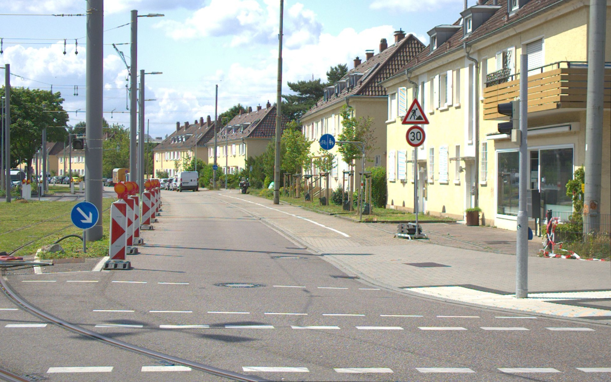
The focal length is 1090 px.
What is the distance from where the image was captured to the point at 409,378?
28.8 ft

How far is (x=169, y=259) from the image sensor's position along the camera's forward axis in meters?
21.7

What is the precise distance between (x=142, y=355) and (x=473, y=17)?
36180mm

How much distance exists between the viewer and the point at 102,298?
14451 millimetres

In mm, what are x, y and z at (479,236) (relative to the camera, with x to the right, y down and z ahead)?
(5088, 1424, 31455)

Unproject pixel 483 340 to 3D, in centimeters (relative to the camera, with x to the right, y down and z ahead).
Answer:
(187, 158, 1136)

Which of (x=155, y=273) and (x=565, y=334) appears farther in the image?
(x=155, y=273)

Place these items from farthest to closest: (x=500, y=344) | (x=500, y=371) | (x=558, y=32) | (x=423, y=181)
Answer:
(x=423, y=181) → (x=558, y=32) → (x=500, y=344) → (x=500, y=371)

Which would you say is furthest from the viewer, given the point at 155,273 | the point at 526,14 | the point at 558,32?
the point at 526,14

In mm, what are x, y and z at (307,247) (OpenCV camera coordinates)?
(101, 1534, 27751)

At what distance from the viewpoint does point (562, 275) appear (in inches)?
753

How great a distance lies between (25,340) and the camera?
34.4ft

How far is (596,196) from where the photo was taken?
23.0m

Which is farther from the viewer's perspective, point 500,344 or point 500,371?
point 500,344

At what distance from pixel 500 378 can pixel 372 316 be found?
452cm

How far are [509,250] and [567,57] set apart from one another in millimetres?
6479

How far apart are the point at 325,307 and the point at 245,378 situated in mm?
5752

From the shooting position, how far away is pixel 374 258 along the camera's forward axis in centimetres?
2364

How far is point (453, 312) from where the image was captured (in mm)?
14039

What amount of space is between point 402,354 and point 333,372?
1.13 meters

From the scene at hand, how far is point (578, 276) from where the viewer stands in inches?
746

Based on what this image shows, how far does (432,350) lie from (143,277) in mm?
8340
